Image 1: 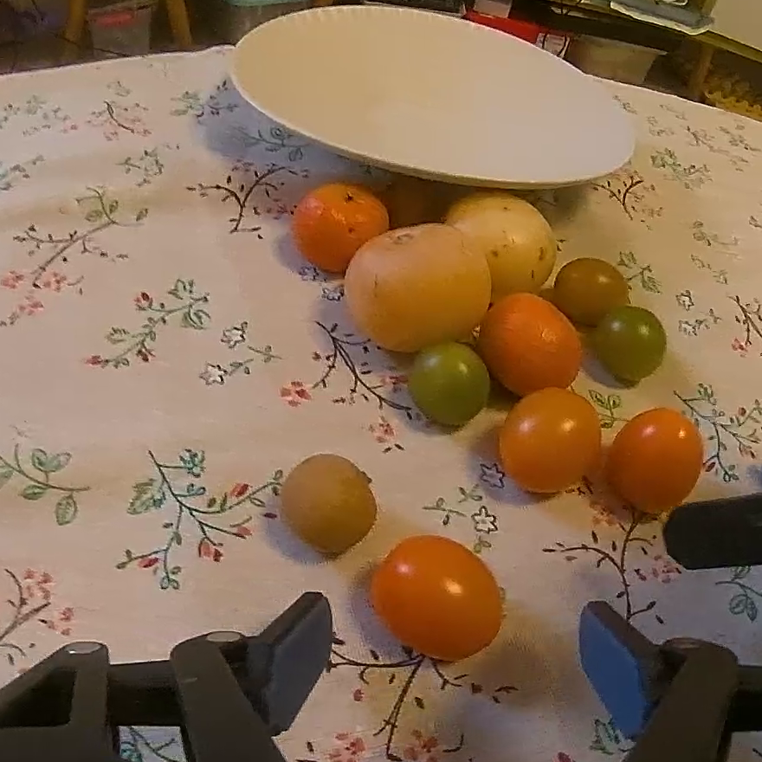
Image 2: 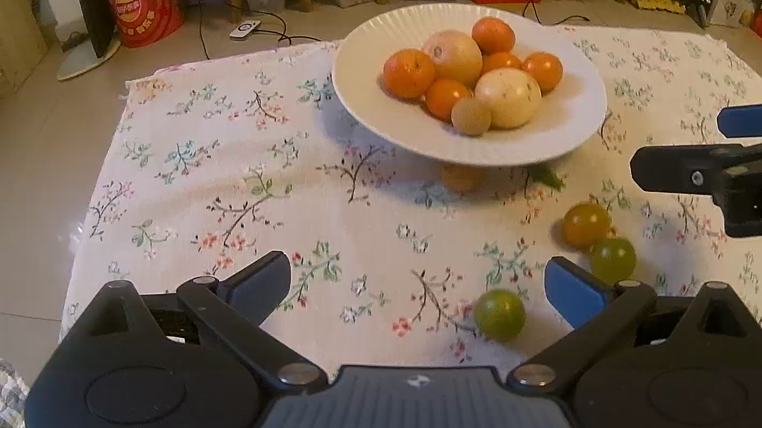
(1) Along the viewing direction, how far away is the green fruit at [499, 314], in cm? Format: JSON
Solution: {"answer_cm": 18.5}
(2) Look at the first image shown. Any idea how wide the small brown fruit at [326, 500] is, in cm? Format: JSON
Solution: {"answer_cm": 2.7}
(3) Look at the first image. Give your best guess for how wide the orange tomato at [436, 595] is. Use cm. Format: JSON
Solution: {"answer_cm": 3.6}
